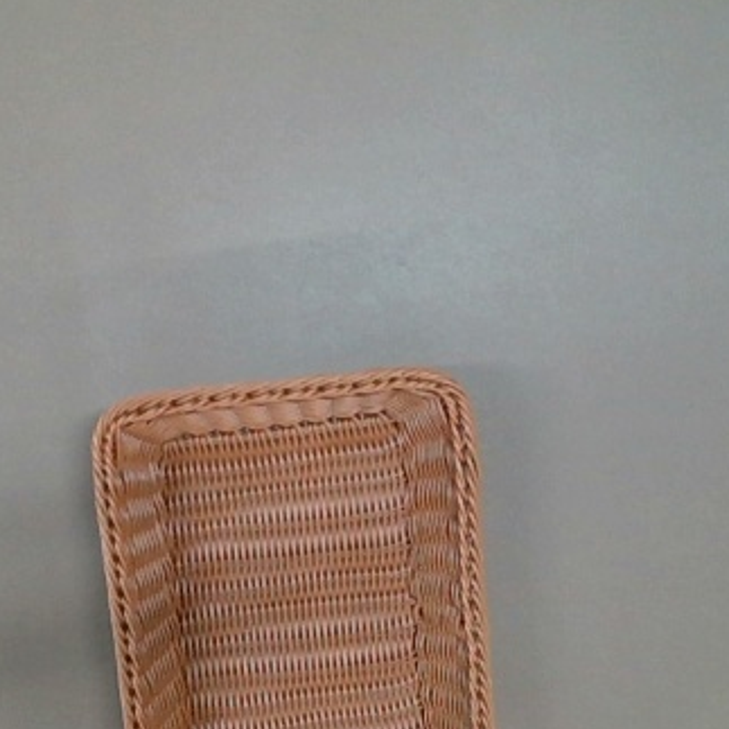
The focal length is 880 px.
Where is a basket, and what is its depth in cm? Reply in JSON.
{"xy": [294, 533], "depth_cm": 62.5}
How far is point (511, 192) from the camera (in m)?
0.600
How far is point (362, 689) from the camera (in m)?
0.639
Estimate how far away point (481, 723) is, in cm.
58.7
